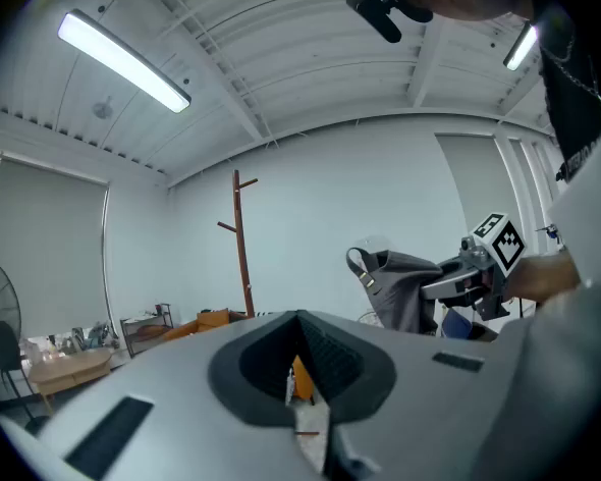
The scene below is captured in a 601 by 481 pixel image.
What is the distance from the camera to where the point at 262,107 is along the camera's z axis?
54.12 inches

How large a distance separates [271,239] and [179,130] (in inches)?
71.58

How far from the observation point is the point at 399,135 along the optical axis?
1469mm

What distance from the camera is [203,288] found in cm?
193.8

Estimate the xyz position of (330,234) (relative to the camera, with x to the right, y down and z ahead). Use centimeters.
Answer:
(31.9, -5.9, 161.1)

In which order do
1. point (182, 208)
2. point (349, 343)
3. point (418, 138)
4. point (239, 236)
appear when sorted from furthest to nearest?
point (182, 208), point (418, 138), point (239, 236), point (349, 343)

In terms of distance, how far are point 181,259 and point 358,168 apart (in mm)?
2835

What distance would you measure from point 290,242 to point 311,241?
0.757ft

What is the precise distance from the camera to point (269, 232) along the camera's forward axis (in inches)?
70.01

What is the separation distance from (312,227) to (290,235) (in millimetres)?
257

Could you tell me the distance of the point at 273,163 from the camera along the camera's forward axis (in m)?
1.830

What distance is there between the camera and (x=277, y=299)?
1.688 metres

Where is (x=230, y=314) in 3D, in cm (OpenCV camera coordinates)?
(-87.3, 93.9, 172.5)

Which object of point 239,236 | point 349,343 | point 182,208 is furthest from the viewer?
point 182,208

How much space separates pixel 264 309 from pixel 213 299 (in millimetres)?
799

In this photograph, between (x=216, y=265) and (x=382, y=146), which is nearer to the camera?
(x=382, y=146)

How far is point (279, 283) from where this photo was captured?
66.85 inches

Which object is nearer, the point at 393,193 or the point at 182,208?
the point at 393,193

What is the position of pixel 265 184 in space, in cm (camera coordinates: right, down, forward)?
(-44.0, -70.1, 183.5)

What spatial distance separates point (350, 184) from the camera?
159.2 centimetres

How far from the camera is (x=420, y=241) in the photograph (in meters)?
1.374

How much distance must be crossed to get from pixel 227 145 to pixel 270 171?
0.754 meters

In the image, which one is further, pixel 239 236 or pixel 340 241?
pixel 340 241
